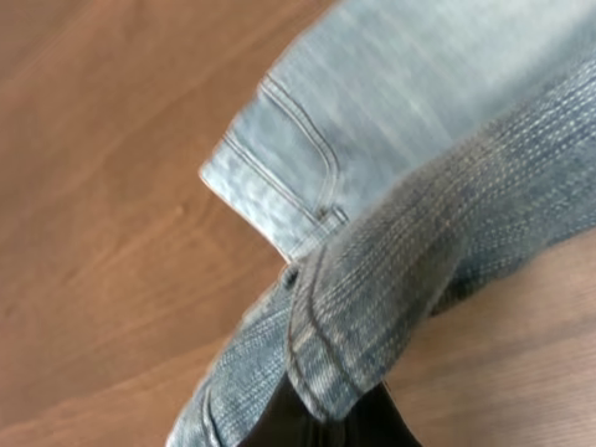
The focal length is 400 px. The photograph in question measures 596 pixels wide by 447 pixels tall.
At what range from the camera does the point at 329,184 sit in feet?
0.96

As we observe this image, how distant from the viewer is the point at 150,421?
37.1 centimetres

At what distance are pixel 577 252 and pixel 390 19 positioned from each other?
0.20m

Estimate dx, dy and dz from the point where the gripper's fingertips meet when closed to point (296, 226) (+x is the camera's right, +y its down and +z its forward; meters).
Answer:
(-0.008, -0.032, 0.210)

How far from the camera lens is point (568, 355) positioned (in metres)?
0.23

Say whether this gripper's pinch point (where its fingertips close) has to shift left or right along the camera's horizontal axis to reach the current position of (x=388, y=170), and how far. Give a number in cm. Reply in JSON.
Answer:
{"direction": "right", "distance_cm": 5.5}

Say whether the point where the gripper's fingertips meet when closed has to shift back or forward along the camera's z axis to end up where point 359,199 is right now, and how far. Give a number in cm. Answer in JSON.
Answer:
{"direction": "forward", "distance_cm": 18.9}

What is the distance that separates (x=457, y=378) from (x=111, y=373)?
1.040 feet

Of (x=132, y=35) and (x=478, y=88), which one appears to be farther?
(x=132, y=35)

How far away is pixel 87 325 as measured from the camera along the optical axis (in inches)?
16.25

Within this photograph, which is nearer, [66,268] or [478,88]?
[478,88]

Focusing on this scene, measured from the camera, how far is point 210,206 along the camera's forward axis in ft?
1.14

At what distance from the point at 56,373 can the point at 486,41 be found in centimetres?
49.1

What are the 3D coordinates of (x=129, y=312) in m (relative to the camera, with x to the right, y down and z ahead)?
(-0.155, 0.083, 0.388)

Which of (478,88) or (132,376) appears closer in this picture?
(478,88)

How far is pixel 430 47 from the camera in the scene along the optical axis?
0.865ft

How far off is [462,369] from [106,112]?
391 millimetres

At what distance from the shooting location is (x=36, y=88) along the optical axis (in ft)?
1.51

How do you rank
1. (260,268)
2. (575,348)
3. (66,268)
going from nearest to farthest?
(575,348) → (260,268) → (66,268)

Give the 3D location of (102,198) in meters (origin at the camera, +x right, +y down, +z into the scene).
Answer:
(-0.189, -0.025, 0.409)

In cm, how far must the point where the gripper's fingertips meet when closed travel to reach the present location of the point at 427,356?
19.4

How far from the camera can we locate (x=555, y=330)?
229mm

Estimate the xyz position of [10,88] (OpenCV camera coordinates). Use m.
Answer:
(-0.323, -0.152, 0.480)

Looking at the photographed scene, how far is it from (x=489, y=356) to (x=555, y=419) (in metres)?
0.05

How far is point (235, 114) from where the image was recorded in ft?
1.12

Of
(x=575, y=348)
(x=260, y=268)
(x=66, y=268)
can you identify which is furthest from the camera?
(x=66, y=268)

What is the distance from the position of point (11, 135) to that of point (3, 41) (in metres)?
0.11
